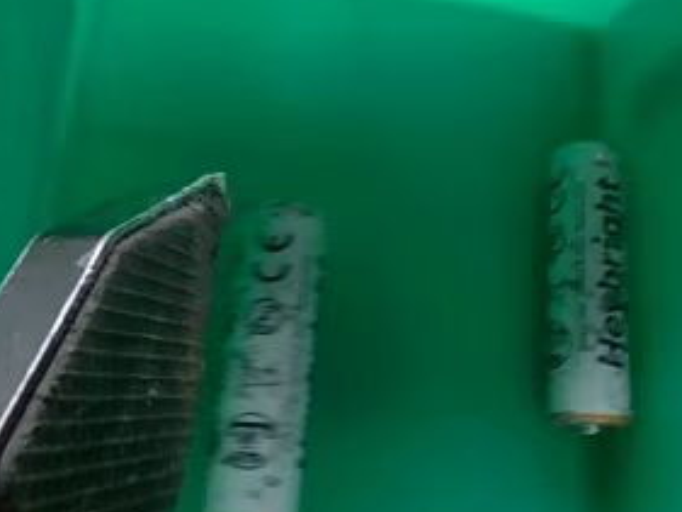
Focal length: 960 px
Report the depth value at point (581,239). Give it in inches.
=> Point (581,239) sits about 6.9 inches away.
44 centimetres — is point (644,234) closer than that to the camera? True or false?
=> true
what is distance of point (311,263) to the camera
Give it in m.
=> 0.162 metres, roughly.
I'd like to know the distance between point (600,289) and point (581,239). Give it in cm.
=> About 1.0 centimetres, straight-line.
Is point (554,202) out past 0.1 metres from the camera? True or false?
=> true
